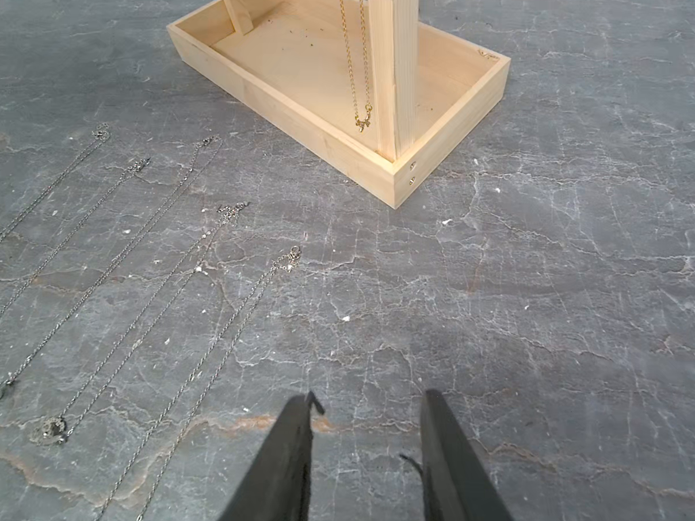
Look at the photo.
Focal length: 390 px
Centering the tool tip on the jewelry display stand near (329, 136) calls for a sideways translation of 3 centimetres to the left.
The horizontal and vertical correction to target the upright post near (399, 22) is 2 centimetres to the right and 8 centimetres up.
Measured along the approach axis, the fingertips are short of the jewelry display stand near (329, 136) by 22 centimetres.
Ignoring sideways offset, the upright post near (399, 22) is ahead of the fingertips along the gripper's pointing direction by 16 centimetres.
